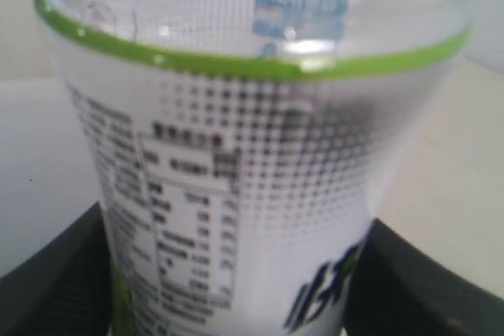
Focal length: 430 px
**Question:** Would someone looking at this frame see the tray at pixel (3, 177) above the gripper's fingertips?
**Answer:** yes

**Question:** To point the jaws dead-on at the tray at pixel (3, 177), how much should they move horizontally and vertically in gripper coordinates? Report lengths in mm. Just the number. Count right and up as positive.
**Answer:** (-122, -48)

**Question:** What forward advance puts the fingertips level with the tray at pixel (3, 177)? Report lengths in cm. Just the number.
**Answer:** 11.4

